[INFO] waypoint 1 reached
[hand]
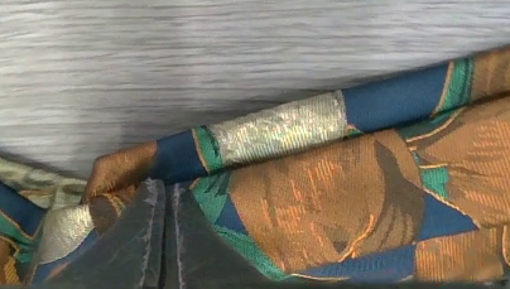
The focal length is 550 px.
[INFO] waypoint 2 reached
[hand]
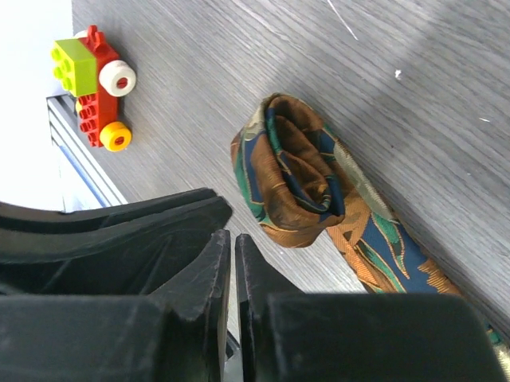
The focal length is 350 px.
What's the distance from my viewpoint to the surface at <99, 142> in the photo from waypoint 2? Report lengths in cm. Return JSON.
{"answer_cm": 32.1}
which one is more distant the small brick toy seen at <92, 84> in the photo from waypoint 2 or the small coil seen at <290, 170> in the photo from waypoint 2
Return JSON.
{"answer": "small brick toy"}
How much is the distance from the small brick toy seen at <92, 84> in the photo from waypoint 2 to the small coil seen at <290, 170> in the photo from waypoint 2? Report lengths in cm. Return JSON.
{"answer_cm": 20.3}
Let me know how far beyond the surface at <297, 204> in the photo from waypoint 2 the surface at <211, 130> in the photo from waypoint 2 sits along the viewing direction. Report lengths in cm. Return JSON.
{"answer_cm": 9.1}
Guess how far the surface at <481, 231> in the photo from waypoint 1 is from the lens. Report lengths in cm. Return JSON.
{"answer_cm": 16.4}
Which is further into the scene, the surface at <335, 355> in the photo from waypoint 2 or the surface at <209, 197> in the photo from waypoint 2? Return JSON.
{"answer": "surface at <209, 197> in the photo from waypoint 2"}
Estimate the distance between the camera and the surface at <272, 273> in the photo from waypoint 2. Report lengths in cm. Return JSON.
{"answer_cm": 9.5}
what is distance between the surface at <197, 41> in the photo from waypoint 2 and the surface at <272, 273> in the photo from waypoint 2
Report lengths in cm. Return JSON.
{"answer_cm": 17.4}
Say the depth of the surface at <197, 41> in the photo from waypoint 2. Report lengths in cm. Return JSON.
{"answer_cm": 21.7}
